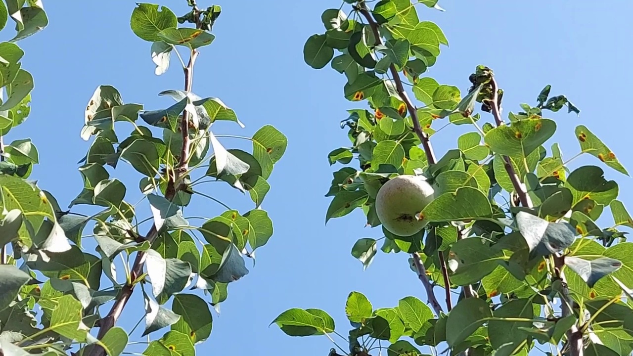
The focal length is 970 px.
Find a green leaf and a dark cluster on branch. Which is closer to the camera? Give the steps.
Green leaf: at (458, 206), depth ≈ 93.3 cm
Dark cluster on branch: at (486, 88), depth ≈ 111.7 cm
Compare the depths: 93.3 < 111.7
Closer: green leaf
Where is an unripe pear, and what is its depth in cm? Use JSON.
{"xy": [403, 204], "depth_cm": 108.3}
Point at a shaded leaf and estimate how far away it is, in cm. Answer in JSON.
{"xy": [592, 268], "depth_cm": 86.3}
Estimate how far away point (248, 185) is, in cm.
108.7
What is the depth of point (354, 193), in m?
1.180
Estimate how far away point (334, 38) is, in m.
1.271
